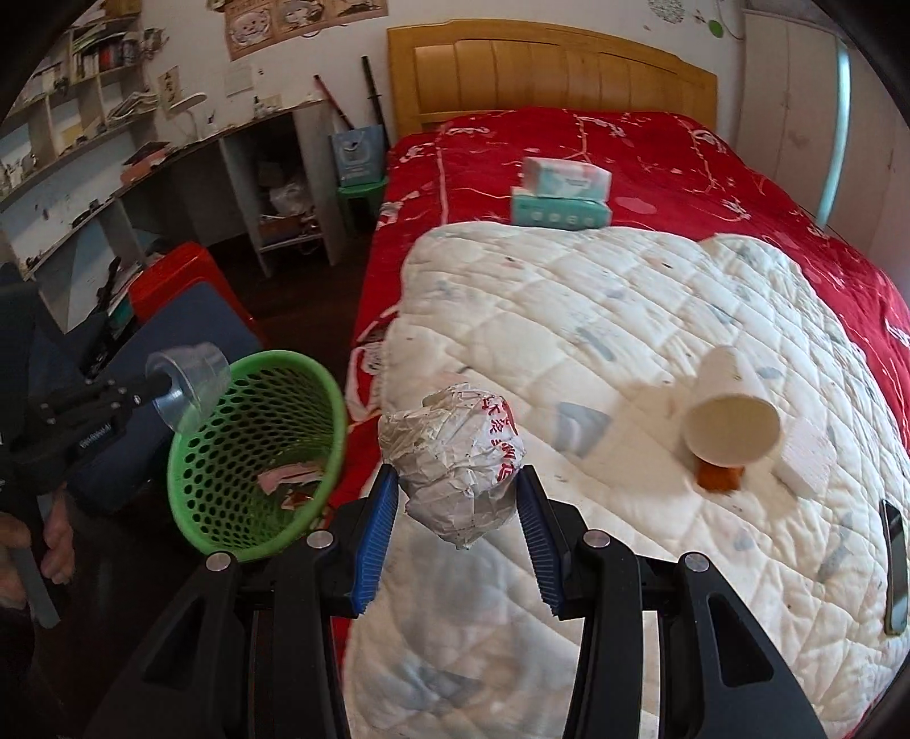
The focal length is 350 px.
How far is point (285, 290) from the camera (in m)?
1.381
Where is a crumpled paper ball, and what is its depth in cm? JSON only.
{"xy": [455, 461], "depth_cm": 11.1}
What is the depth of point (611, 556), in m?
0.065
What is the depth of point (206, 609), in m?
0.046
